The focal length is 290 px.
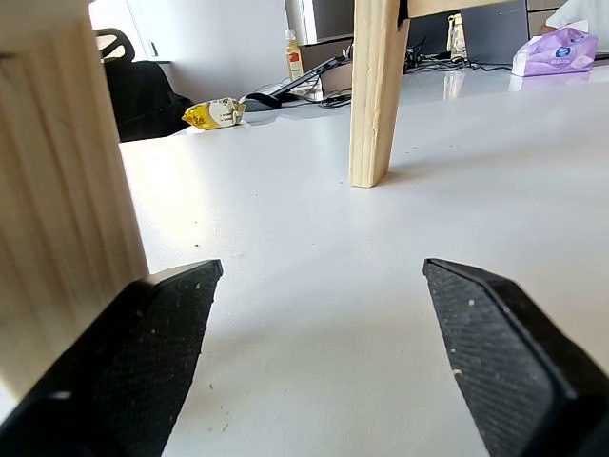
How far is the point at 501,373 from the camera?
0.060 metres

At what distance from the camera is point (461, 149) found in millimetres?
257

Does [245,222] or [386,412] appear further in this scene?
[245,222]

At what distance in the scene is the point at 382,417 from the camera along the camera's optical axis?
0.084 m

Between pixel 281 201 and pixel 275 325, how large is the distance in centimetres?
12.2

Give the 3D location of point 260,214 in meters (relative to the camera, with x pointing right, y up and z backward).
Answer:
(-0.038, 0.023, -0.208)

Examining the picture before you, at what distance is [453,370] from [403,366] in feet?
0.049

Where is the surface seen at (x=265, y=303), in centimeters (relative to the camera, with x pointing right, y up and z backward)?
(-2.2, -2.6, -13.1)

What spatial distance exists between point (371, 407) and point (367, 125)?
0.596 ft

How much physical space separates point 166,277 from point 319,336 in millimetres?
61

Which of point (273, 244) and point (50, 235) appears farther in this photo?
point (273, 244)

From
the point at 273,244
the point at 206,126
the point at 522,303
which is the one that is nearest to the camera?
the point at 522,303

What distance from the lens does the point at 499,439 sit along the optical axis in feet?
0.203

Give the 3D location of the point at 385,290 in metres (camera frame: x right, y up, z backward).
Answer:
(0.032, -0.019, -0.126)

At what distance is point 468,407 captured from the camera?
0.079m

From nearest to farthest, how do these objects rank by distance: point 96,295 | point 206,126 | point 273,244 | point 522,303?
point 522,303 → point 96,295 → point 273,244 → point 206,126

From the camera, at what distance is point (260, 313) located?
126 mm

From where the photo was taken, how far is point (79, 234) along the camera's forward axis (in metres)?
0.074

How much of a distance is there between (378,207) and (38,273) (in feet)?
0.541

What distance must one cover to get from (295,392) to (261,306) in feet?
0.148

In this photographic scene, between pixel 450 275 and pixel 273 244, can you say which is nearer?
pixel 450 275

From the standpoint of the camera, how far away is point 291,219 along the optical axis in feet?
0.641

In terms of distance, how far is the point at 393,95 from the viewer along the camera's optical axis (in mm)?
209
